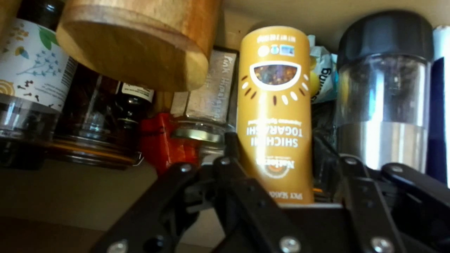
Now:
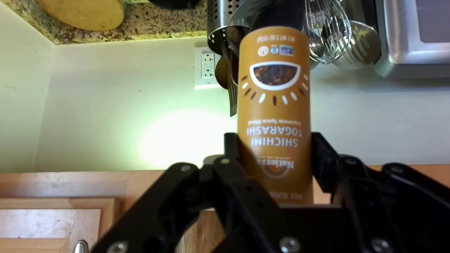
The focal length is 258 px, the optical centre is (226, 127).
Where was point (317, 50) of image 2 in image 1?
out of view
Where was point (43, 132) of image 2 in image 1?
out of view
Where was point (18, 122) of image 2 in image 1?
out of view
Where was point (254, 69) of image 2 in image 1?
moved
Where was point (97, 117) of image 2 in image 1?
out of view
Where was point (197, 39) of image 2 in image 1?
out of view
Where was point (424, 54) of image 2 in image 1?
out of view
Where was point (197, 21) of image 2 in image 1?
out of view
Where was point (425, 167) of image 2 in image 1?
out of view
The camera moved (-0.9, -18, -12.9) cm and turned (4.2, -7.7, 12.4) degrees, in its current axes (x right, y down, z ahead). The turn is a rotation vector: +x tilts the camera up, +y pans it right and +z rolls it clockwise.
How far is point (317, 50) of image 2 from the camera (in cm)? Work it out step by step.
Same point in image 1: out of view, so can't triangulate
Estimated depth ~ 48.8 cm
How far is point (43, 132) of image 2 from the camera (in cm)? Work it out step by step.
Same point in image 1: out of view, so can't triangulate
Estimated depth ~ 64.4 cm
